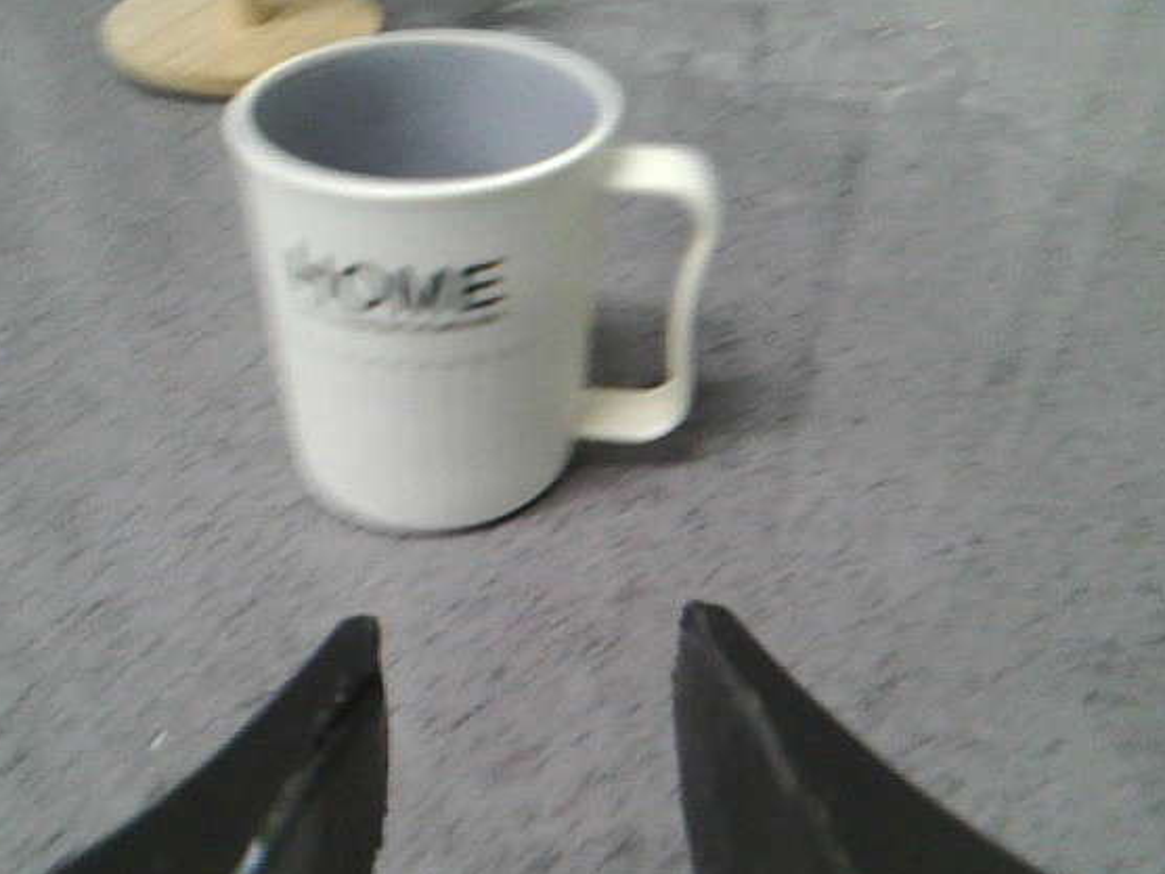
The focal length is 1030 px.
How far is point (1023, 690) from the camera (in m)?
0.23
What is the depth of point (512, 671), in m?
0.23
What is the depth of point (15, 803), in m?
0.20
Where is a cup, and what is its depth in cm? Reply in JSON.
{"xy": [468, 388], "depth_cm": 23.1}
